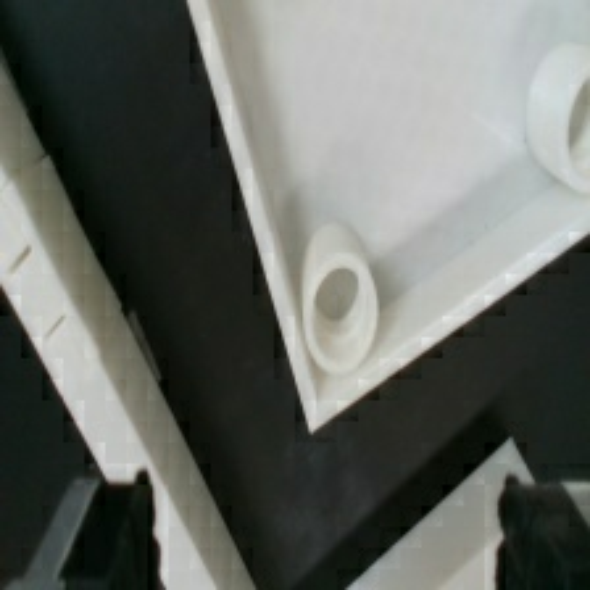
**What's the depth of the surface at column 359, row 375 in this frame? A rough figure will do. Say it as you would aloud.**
nineteen centimetres

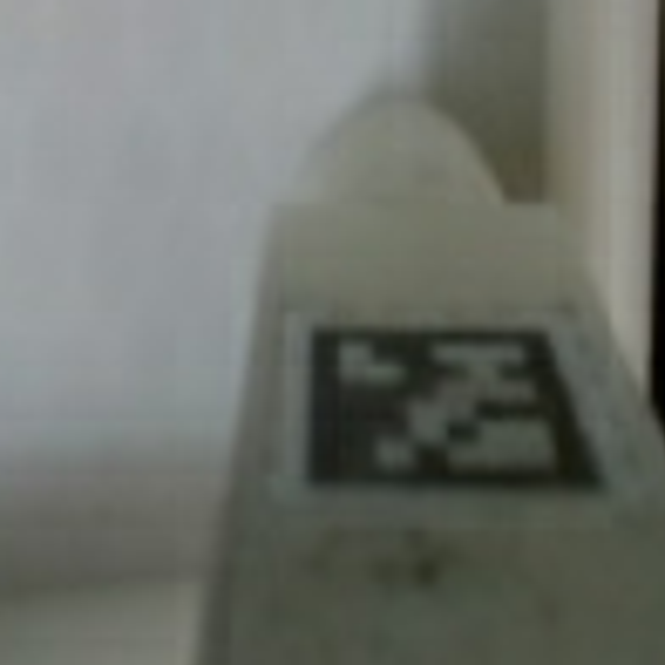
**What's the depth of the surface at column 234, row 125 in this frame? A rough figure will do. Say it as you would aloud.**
fourteen centimetres

